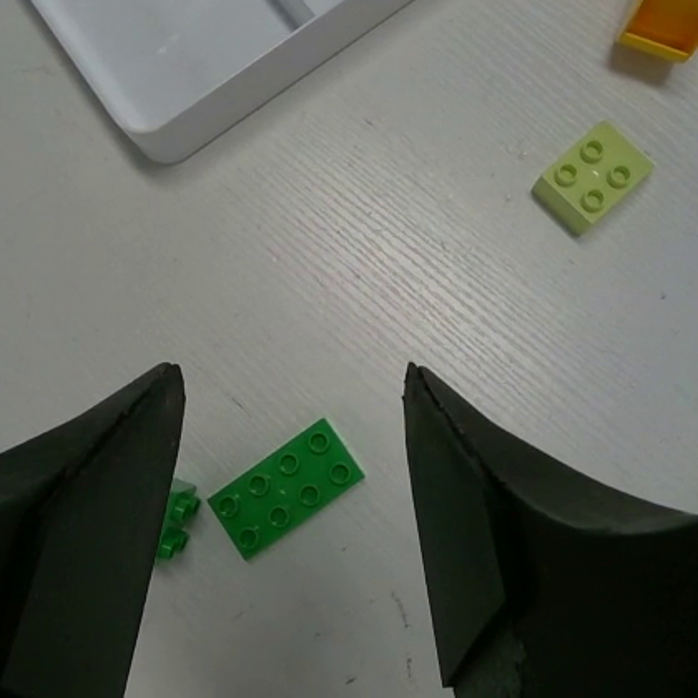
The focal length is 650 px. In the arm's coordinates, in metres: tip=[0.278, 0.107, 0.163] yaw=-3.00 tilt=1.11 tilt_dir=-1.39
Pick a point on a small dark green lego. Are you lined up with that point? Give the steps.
Small dark green lego: pixel (313, 469)
Spot straight below the gripper: (329, 416)
Gap right in the picture: about -0.007 m
Gap up in the picture: about -0.023 m
Picture right, in the arm's axes = (cos(yaw), sin(yaw)) = (cos(-3.00), sin(-3.00)) = (-0.990, -0.141)
Picture up, in the arm's axes = (-sin(yaw), cos(yaw)) = (0.141, -0.990)
Move = gap right * picture right + gap up * picture up = -0.007 * (-0.990, -0.141) + (-0.023) * (0.141, -0.990) = (0.004, 0.024) m
New position = tip + move = (0.278, 0.107) + (0.004, 0.024) = (0.282, 0.131) m
Distance to move = sqrt(0.004^2 + 0.024^2) = 0.024 m
Lined up (within 0.02 m)? 0.024 >= 0.02, so no
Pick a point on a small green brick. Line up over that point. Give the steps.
Small green brick: pixel (602, 167)
Spot straight below the gripper: (329, 416)
Gap right in the picture: about 0.120 m
Gap up in the picture: about 0.108 m
Picture right, in the arm's axes = (cos(yaw), sin(yaw)) = (cos(-3.00), sin(-3.00)) = (-0.990, -0.141)
Picture up, in the arm's axes = (-sin(yaw), cos(yaw)) = (0.141, -0.990)
Move = gap right * picture right + gap up * picture up = 0.120 * (-0.990, -0.141) + 0.108 * (0.141, -0.990) = (-0.104, -0.124) m
New position = tip + move = (0.278, 0.107) + (-0.104, -0.124) = (0.174, -0.017) m
Distance to move = sqrt((-0.104)^2 + (-0.124)^2) = 0.162 m
Lined up before the move (within 0.02 m)? 0.162 >= 0.02, so no
